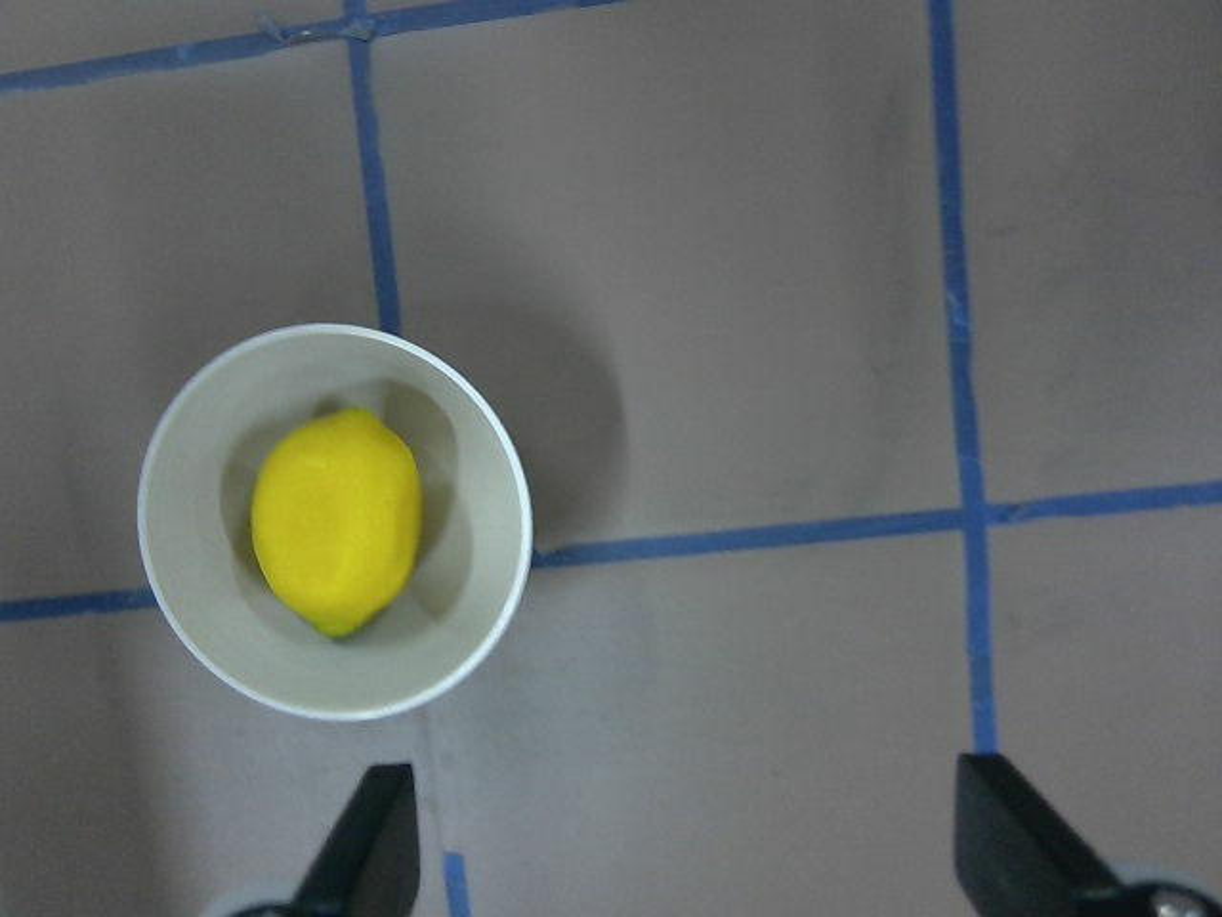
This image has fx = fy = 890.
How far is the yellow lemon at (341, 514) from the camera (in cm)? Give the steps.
Real size ≈ 7.5 cm
Edges: (271, 585), (407, 449)
Size in pixels = √((407 − 271)² + (585 − 449)²) = 192 px
Distance = focal length × real size / size in pixels = 890 × 7.5 / 192 = 34.8 cm
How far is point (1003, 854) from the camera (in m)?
0.127
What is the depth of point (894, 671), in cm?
39.3
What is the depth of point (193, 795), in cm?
42.3
